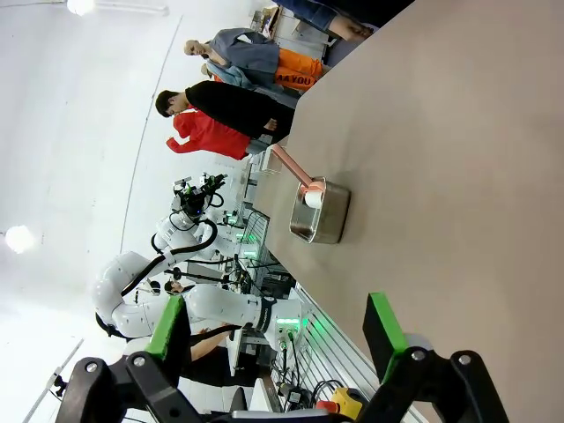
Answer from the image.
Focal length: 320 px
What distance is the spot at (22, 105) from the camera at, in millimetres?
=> About 3271 millimetres
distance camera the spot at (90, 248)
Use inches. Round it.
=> About 146 inches
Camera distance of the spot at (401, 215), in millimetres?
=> About 420 millimetres
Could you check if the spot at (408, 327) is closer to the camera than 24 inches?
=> Yes
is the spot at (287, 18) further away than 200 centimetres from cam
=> Yes
